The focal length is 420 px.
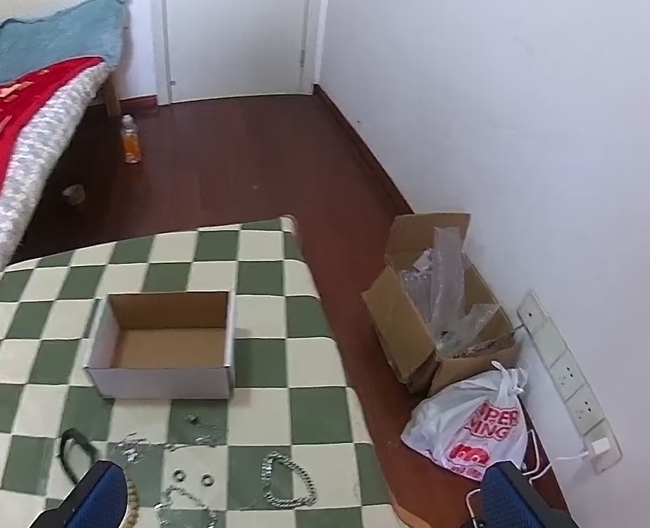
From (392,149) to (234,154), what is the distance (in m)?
0.731

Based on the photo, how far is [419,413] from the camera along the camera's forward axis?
938 millimetres

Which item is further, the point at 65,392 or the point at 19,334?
the point at 19,334

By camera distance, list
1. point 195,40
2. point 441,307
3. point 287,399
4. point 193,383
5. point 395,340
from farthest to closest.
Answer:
point 195,40, point 441,307, point 395,340, point 287,399, point 193,383

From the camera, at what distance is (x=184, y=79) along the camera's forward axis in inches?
90.66

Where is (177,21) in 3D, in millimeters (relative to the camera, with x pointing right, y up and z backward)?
(-794, 1427, -2031)

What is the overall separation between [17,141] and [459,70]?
1.306m

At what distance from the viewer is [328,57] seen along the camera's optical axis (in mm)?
2301

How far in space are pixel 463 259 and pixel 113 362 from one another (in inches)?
36.92

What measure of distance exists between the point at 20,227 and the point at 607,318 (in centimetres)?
128.7

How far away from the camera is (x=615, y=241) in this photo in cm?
68.8

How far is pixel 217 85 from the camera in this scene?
7.853ft

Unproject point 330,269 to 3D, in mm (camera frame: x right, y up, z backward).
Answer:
(17, -17, -1391)

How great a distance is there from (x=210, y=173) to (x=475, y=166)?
1119mm

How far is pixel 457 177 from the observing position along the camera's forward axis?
123.1 cm

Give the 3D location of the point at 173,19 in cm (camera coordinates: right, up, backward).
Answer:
(-81.4, 143.7, -201.5)

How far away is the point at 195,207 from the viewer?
1.580 m

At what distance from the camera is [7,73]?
151.7 centimetres

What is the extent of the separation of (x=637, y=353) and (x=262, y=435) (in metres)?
0.691

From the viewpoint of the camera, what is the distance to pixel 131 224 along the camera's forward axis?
58.08 inches

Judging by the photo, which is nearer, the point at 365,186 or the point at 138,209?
the point at 138,209

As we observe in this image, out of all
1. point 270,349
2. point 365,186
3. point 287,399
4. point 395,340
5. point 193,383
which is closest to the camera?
point 193,383

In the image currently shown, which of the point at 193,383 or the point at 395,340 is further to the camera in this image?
the point at 395,340
